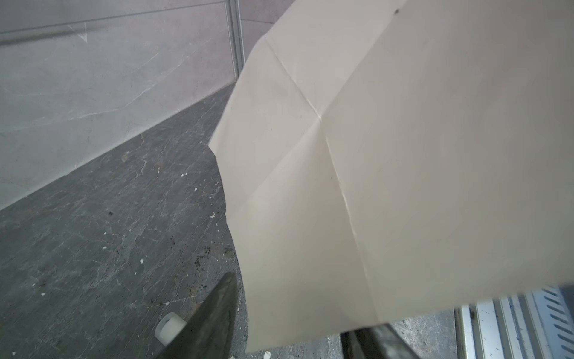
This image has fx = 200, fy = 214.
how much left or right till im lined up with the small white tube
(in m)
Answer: 0.129 m left.
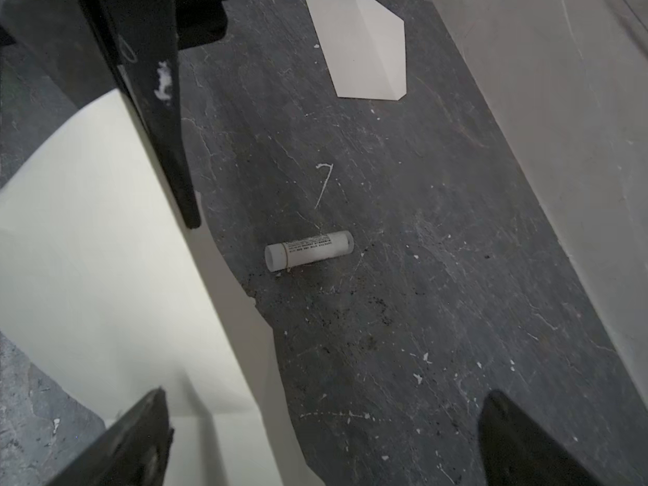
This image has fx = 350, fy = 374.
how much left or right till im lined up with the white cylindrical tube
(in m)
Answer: 0.011 m right.
